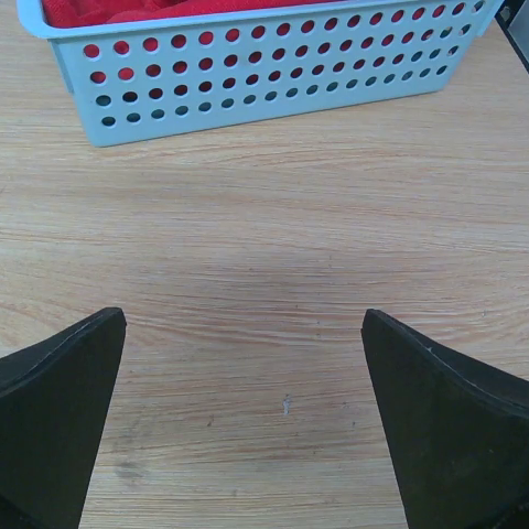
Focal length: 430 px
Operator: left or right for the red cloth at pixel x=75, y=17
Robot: left
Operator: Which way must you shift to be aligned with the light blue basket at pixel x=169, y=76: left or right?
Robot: left
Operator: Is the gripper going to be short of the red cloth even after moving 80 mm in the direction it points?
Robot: yes
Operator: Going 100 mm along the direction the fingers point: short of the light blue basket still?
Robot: yes
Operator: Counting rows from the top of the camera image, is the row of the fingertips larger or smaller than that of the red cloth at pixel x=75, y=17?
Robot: larger
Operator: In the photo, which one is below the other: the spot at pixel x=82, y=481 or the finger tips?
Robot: the spot at pixel x=82, y=481
